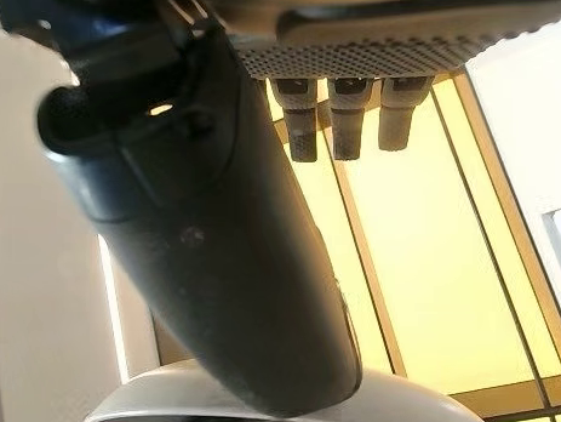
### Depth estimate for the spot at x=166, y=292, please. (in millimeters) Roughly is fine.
67 mm

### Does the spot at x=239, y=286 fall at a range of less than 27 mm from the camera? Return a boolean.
false

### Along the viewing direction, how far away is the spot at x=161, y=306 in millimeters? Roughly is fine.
71 mm

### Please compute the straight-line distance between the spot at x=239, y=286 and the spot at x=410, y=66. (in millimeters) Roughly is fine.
58 mm

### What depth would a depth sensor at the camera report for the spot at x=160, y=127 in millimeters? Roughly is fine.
52 mm

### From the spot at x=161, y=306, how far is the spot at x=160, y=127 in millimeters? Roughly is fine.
35 mm

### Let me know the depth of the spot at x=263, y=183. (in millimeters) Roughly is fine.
60 mm

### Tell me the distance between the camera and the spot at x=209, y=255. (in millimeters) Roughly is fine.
62 mm

